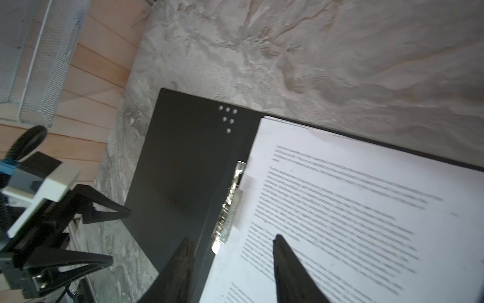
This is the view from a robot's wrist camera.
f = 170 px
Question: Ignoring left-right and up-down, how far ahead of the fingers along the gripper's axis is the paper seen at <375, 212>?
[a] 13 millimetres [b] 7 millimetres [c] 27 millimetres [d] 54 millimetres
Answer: [d] 54 millimetres

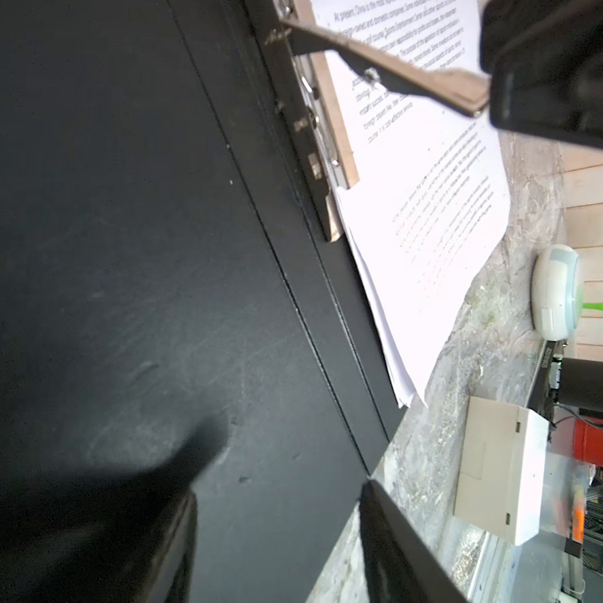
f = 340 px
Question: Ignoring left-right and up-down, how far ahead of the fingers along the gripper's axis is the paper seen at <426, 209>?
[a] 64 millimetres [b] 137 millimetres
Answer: [b] 137 millimetres

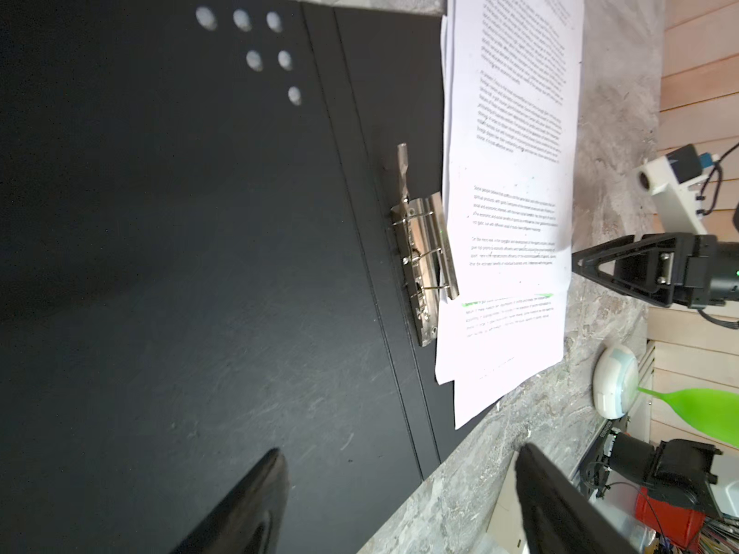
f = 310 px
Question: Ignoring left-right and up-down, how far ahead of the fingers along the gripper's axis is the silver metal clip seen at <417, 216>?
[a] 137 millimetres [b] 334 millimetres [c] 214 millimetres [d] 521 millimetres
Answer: [a] 137 millimetres

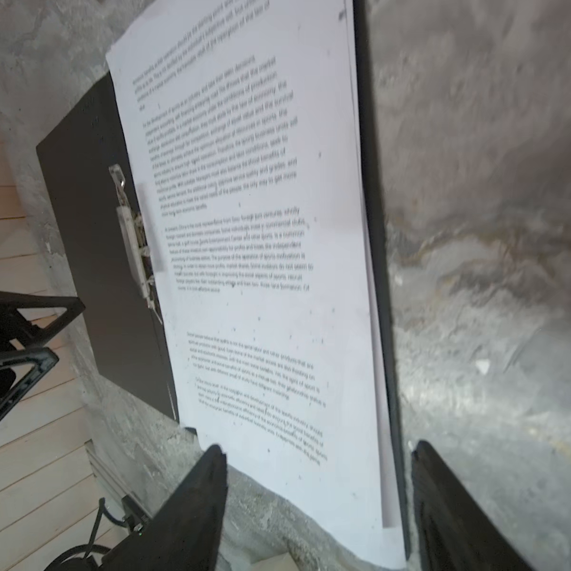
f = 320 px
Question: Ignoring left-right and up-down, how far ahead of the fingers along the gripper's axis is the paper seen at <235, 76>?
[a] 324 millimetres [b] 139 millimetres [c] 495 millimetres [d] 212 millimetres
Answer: [b] 139 millimetres

